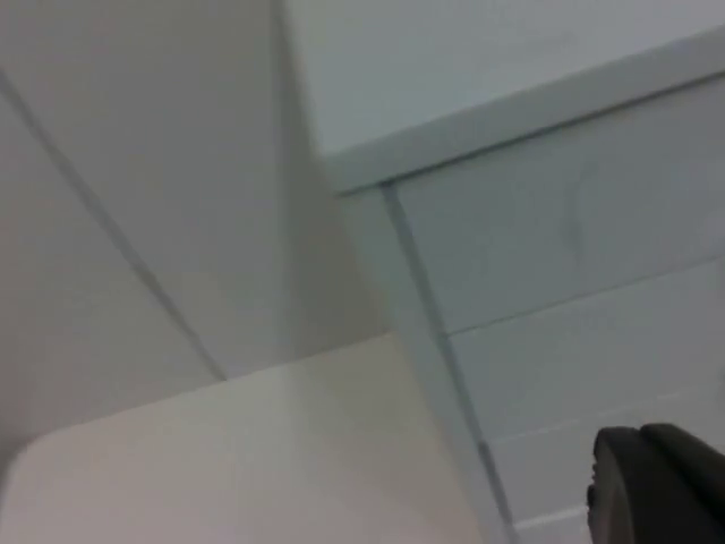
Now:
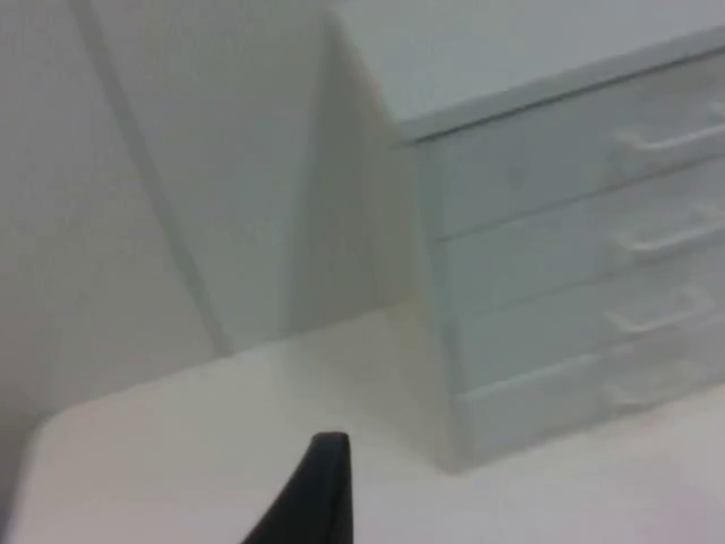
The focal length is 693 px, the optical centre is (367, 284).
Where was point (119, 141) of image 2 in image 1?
[51, 135]
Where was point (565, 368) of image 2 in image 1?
hidden
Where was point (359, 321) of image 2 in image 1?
[387, 353]
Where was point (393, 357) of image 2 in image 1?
[425, 411]
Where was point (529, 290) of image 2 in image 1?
[606, 405]
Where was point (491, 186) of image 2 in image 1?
[540, 264]
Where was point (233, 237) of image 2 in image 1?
[219, 252]
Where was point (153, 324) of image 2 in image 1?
[130, 353]
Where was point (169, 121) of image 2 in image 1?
[114, 108]
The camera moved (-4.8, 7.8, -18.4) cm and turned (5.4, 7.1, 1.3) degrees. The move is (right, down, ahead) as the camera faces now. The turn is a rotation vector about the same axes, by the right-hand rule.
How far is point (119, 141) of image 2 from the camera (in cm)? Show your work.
Same point in image 1: (51, 135)
Lens distortion: small
Corrected for the turn = (51, 135) rotated by (-5.4, -7.1, -1.3) degrees = (-56, 203)
Shift in x = -56 - 119 = -175 px
Pixels from centre = -56 - 367 = -423 px
Depth = (focal length * move right - pixels from centre * move ahead) / shift = (693 * (-4.8) - (-423) * (-18.4)) / (-175) = (-3326.4 - 7783.2) / (-175) = -11109.6 / (-175) = 63.5 cm
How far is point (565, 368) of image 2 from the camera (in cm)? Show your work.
Same point in image 1: hidden, so can't triangulate
Depth by eye ~ 56.4 cm
